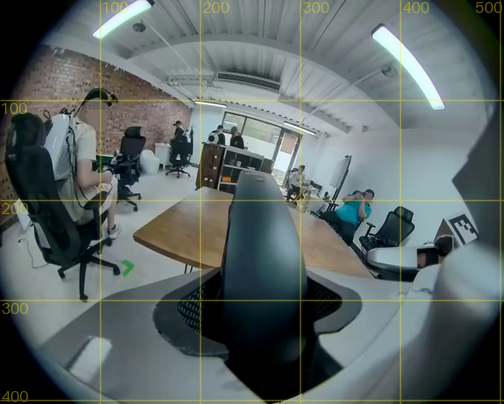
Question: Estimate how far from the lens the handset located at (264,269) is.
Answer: approximately 7 centimetres

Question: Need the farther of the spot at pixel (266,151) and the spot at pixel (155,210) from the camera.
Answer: the spot at pixel (266,151)

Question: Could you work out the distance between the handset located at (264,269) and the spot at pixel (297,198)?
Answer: approximately 292 centimetres

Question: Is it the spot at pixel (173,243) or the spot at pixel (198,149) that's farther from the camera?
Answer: the spot at pixel (198,149)

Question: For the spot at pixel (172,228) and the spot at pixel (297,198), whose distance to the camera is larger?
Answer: the spot at pixel (297,198)

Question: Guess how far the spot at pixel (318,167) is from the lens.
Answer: approximately 365 centimetres

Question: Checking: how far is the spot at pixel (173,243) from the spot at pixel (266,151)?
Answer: approximately 453 centimetres

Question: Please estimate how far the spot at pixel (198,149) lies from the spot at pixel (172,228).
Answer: approximately 467 centimetres

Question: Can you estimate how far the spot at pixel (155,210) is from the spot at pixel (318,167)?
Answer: approximately 441 centimetres

